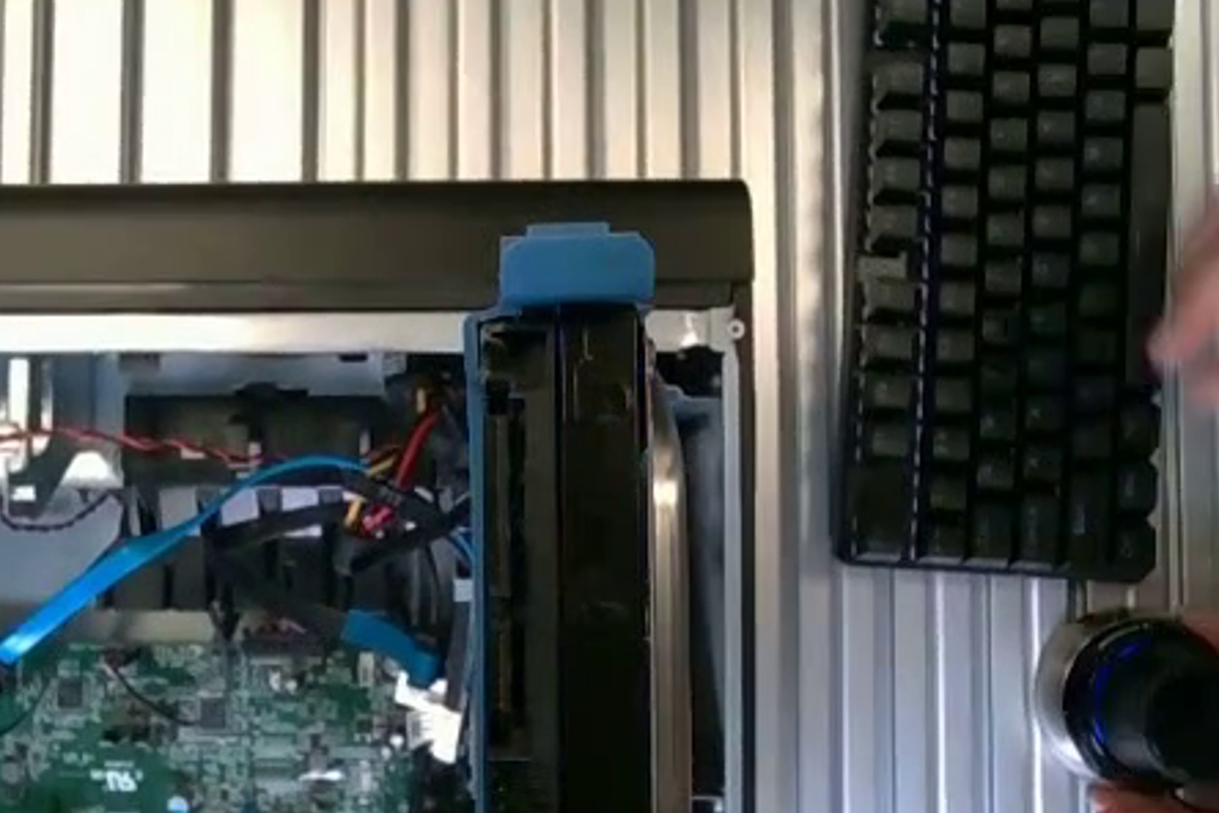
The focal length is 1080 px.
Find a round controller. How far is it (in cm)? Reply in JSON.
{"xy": [1143, 707], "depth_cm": 39.9}
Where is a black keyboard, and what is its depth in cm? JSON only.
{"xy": [1014, 229], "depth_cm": 42.5}
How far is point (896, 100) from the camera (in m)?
0.431
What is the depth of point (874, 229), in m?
0.430
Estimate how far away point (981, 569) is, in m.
0.433
